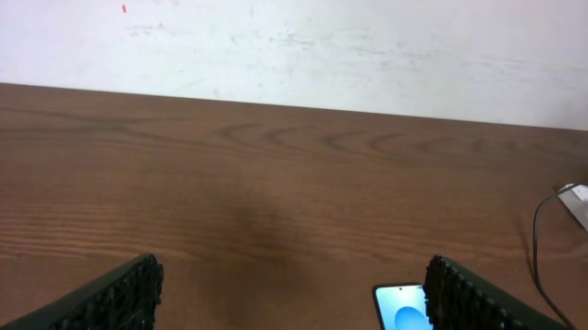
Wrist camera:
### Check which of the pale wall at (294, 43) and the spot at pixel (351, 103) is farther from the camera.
the spot at pixel (351, 103)

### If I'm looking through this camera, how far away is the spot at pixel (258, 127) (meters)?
0.588 m

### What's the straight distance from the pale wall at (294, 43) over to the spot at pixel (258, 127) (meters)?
0.168 m

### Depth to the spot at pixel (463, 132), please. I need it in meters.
0.674 m

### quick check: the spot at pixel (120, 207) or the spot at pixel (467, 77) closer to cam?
the spot at pixel (120, 207)

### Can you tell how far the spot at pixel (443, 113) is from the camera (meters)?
0.688 m

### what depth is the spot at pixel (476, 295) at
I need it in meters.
0.069 m

